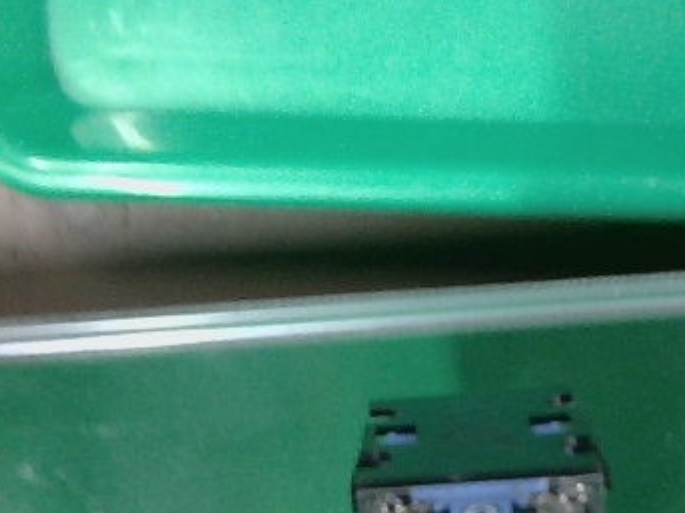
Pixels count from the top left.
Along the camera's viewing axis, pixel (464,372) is 0.193 m out.
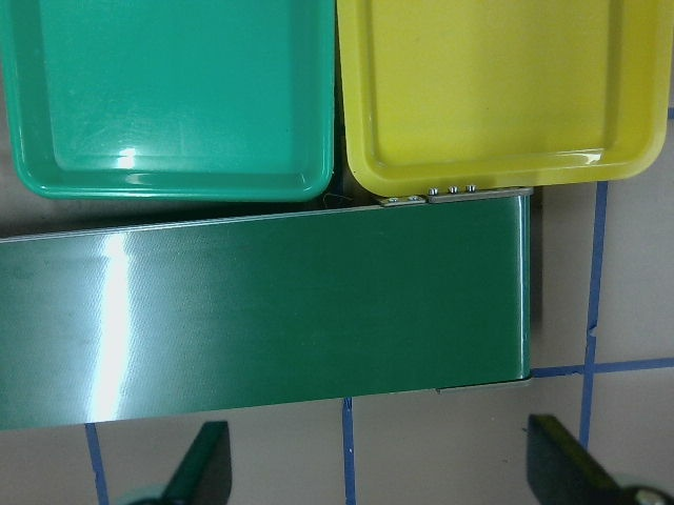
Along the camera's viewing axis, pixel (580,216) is 0.439 m out.
